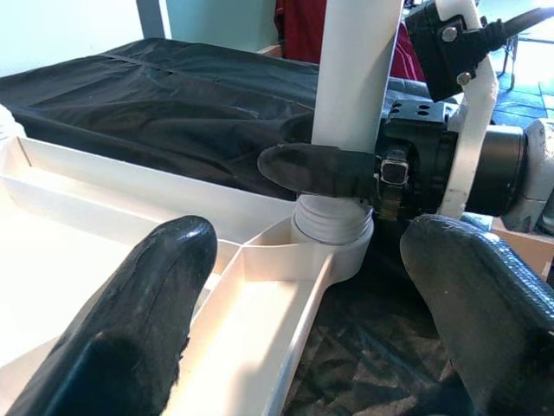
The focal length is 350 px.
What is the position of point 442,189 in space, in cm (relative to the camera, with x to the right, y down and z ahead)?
(7.2, -0.7, 15.8)

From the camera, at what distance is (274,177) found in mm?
177

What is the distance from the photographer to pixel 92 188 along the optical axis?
0.261 meters

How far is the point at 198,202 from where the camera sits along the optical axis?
0.773ft

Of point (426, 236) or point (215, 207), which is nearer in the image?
point (426, 236)

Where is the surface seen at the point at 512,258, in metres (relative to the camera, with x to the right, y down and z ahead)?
(0.045, 0.010, 0.068)

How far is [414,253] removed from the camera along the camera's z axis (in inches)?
3.80

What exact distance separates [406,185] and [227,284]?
0.330ft

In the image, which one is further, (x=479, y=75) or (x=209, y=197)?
(x=209, y=197)

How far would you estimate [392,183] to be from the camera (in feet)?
0.516

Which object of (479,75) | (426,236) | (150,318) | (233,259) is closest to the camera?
(150,318)

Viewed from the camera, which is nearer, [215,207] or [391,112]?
[391,112]

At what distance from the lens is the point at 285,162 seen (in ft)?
0.556

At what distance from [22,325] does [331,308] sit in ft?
0.540

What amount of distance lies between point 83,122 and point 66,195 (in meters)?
0.171

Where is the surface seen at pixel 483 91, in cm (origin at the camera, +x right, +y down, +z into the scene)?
(8.0, -4.5, 13.8)

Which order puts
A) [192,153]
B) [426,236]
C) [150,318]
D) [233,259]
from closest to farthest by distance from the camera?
1. [150,318]
2. [426,236]
3. [233,259]
4. [192,153]

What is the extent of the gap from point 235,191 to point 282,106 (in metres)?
0.223

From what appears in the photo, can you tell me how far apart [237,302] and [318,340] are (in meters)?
0.047

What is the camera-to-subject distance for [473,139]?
145 mm

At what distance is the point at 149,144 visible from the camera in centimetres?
32.3

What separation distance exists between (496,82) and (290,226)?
0.123m

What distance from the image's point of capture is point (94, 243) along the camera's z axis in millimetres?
231
